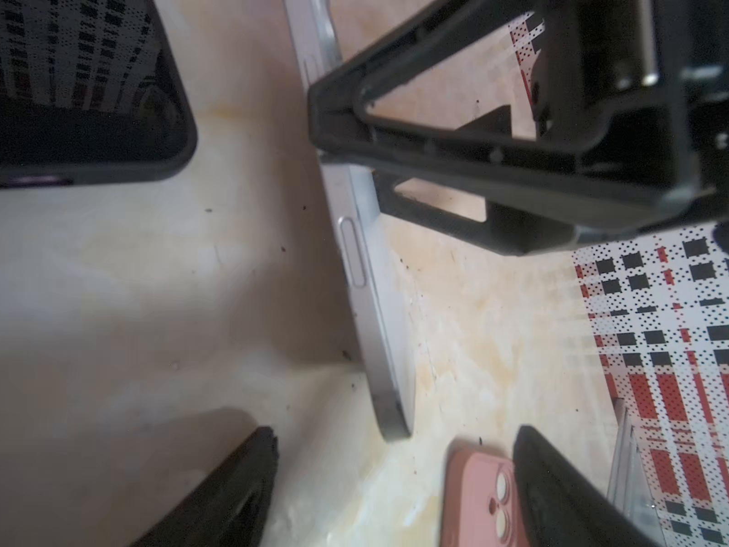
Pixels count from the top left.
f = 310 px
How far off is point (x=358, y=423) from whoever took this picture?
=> 12.8 centimetres.
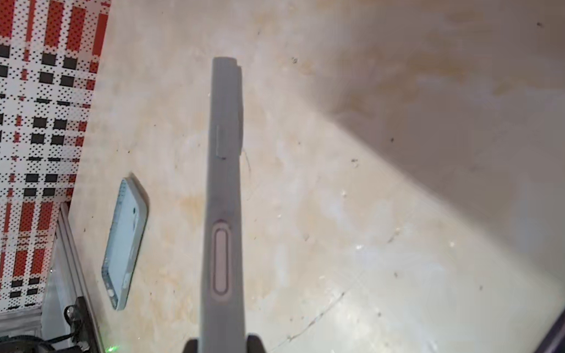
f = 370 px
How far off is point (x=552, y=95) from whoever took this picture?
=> 15.6 centimetres.
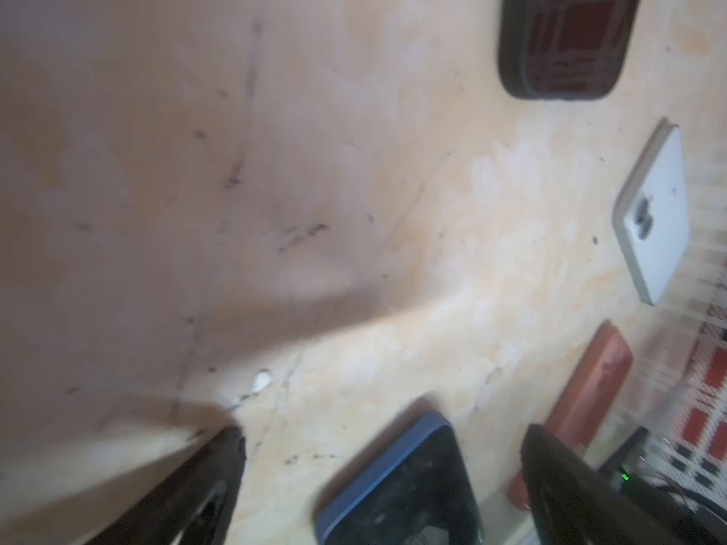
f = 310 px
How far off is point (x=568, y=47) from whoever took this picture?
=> 11.1 centimetres.
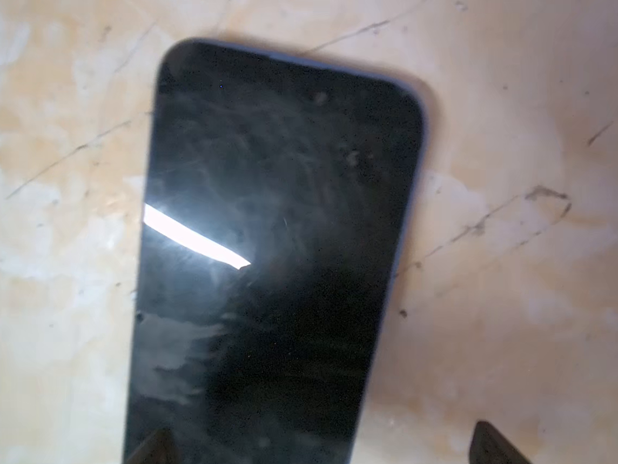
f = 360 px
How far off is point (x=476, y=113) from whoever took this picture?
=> 9.9 centimetres.
